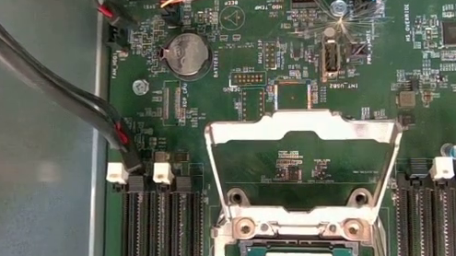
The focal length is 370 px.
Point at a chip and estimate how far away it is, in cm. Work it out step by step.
Position in the image: (455, 35)
Opposite edges: (455, 20), (455, 45)
Size in pixels = 45 - 20 = 25 px
Real size ≈ 1.1 cm
Distance from the camera = focal length × real size / size in pixels = 370 × 1.1 / 25 = 16.3 cm
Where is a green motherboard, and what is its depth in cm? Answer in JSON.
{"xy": [439, 62], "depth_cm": 16.5}
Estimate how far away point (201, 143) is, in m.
0.171
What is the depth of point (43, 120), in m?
0.135
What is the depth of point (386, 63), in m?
0.167
